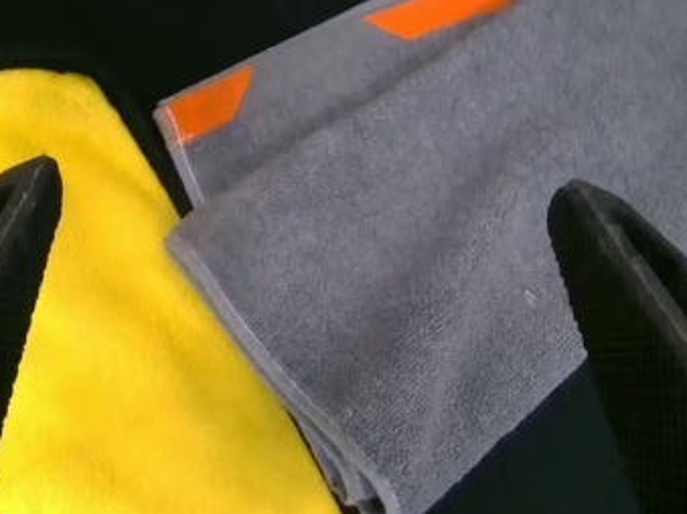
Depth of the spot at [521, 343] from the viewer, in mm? Around 306 millimetres.
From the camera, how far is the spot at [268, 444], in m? Around 0.259 metres.
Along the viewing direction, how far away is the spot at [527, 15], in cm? Around 34.2 centimetres.
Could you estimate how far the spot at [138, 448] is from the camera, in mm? Around 240 millimetres.
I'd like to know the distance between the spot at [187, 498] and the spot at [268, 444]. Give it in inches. Around 1.5 inches.
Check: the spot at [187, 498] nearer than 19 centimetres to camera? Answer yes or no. No.
